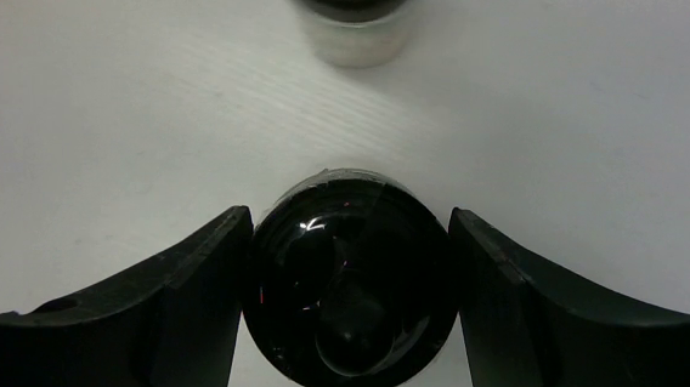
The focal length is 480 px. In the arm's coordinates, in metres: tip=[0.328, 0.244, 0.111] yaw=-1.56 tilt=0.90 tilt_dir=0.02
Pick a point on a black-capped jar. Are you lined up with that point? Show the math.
Black-capped jar: at (351, 305)
Where the gripper would land, going straight down: (349, 217)
Offset right in the image: about 0.002 m
Offset up in the image: about -0.015 m
Image right, in the arm's axes = (cos(yaw), sin(yaw)) = (cos(-1.56), sin(-1.56)) = (0.011, -1.000)
Image up, in the arm's axes = (-sin(yaw), cos(yaw)) = (1.000, 0.011)
Move = offset right * image right + offset up * image up = 0.002 * (0.011, -1.000) + (-0.015) * (1.000, 0.011) = (-0.015, -0.002) m
Target = tip + move = (0.328, 0.244) + (-0.015, -0.002) = (0.313, 0.242) m
Length of the move = sqrt((-0.015)^2 + (-0.002)^2) = 0.015 m
Lined up (within 0.02 m)? 0.015 < 0.02, so yes
